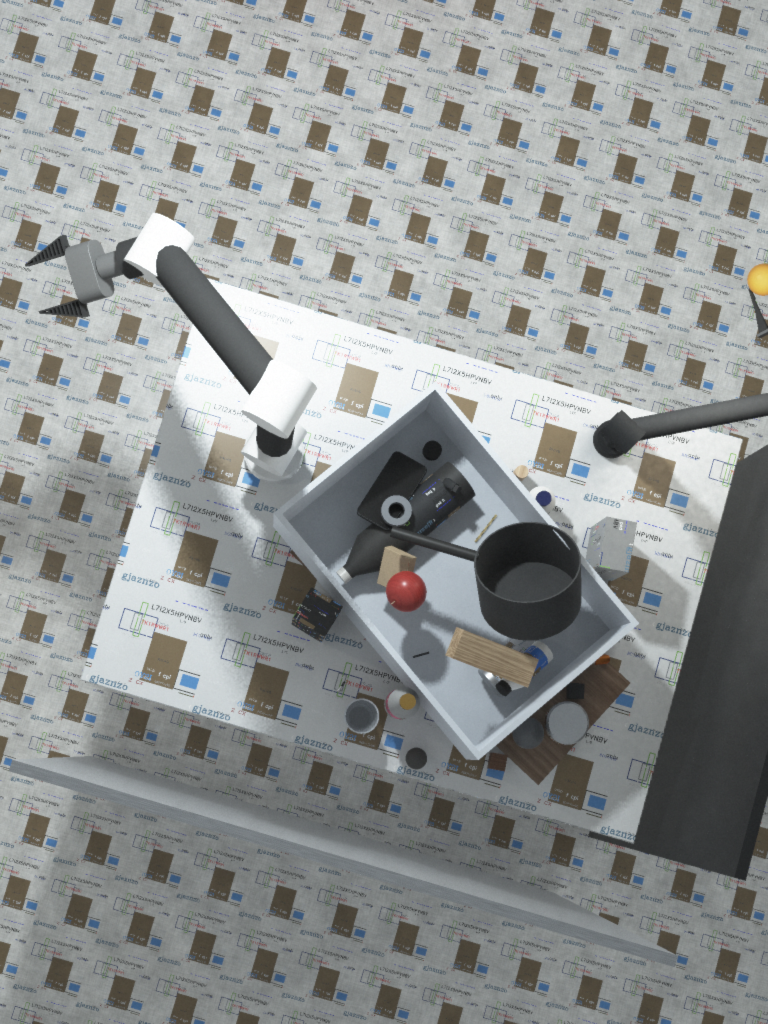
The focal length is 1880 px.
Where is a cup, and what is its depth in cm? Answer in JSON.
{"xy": [361, 716], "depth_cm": 370.6}
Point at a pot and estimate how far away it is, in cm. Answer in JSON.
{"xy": [520, 577], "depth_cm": 362.3}
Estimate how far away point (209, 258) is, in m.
4.665
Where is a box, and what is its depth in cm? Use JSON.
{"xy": [316, 614], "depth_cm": 352.1}
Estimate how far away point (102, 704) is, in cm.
451.3
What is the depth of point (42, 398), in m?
4.596
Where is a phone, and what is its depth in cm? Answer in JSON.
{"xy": [389, 484], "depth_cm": 369.3}
